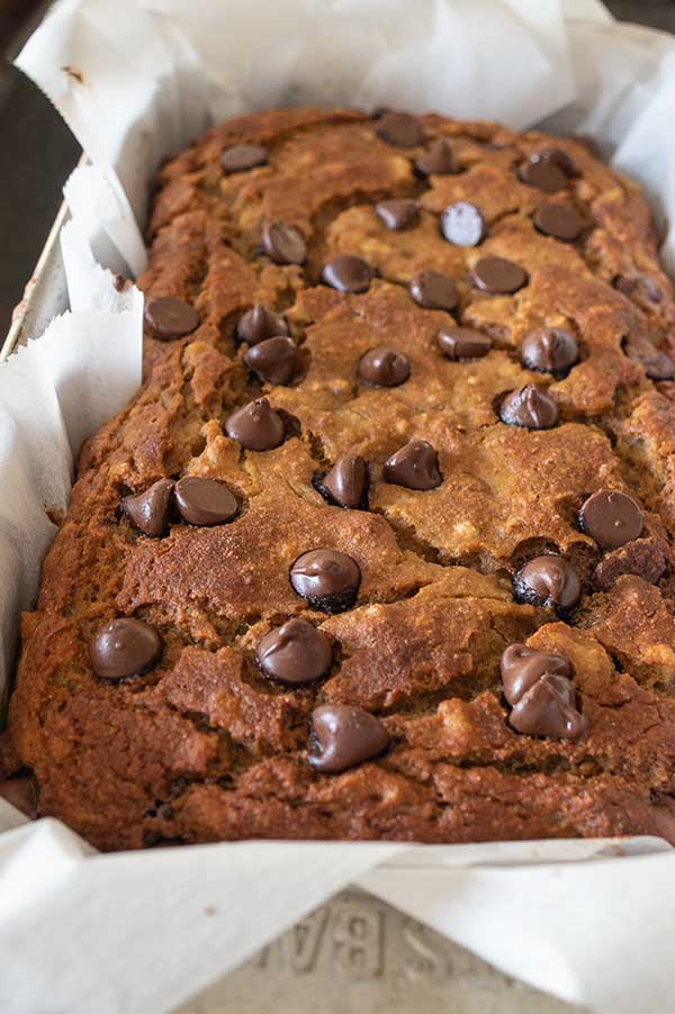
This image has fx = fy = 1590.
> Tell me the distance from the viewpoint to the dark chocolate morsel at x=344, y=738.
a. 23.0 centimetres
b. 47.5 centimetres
a.
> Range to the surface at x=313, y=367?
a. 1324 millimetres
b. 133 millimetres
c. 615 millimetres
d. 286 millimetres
d.
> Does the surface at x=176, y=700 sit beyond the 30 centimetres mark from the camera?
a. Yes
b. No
b.
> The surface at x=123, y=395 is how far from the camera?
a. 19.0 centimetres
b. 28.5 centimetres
b.
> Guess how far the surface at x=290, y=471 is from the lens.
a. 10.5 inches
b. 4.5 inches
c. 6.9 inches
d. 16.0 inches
a.
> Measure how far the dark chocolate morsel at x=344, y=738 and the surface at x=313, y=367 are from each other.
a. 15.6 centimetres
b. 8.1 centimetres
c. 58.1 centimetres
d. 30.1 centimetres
b.
